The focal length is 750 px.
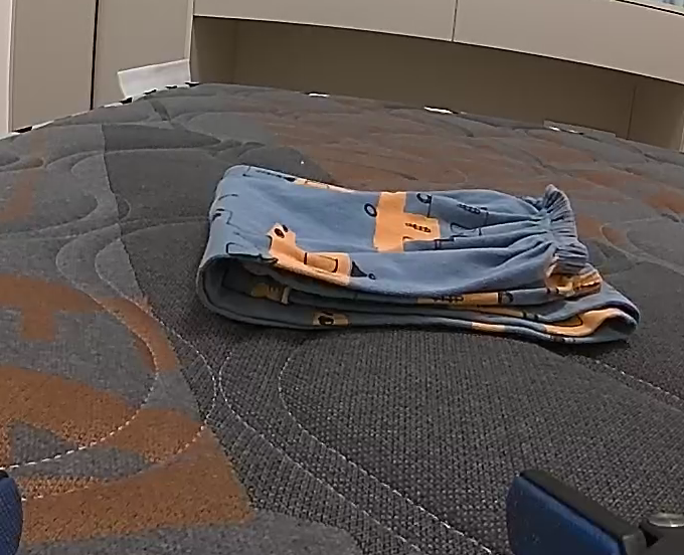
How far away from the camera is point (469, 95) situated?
2241mm

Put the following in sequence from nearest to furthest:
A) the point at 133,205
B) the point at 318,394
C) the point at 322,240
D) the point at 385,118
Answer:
the point at 318,394 → the point at 322,240 → the point at 133,205 → the point at 385,118

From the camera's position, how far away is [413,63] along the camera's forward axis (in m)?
2.21

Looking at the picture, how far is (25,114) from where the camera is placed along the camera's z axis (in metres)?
1.99

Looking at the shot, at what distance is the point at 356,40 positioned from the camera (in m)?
2.21

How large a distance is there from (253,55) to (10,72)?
2.434 feet

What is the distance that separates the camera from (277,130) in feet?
2.99

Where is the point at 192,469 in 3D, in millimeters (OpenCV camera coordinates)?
(-45, 59, 222)

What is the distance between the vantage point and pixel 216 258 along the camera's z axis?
0.33 meters

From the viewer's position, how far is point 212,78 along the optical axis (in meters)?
2.09

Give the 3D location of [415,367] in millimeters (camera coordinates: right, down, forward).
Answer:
(31, 37, 313)

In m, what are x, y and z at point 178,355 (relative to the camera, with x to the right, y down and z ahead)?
(-0.068, 0.033, 0.310)

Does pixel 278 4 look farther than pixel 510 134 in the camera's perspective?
Yes

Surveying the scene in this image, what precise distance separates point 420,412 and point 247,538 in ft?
0.34

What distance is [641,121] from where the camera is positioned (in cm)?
214.4

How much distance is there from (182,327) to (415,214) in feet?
0.57

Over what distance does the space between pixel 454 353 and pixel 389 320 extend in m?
0.04

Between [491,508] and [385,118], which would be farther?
[385,118]

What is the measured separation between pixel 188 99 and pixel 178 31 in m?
0.83

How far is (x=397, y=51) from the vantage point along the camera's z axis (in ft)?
7.23

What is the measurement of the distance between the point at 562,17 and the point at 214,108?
3.634ft

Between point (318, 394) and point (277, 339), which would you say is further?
point (277, 339)

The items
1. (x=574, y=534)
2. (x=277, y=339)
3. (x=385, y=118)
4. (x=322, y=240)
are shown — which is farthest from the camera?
(x=385, y=118)
